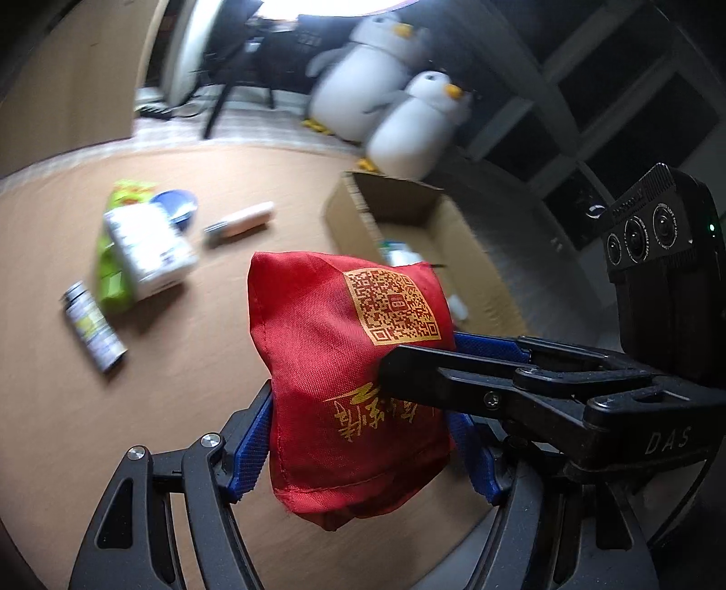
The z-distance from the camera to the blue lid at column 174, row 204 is 0.206 meters.
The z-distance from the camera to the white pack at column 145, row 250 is 0.148 meters.
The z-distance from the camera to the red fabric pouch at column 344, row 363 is 0.097 meters.
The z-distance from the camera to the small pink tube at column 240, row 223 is 0.232 meters.
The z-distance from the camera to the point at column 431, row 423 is 0.108 meters.
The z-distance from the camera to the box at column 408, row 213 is 0.371 meters.
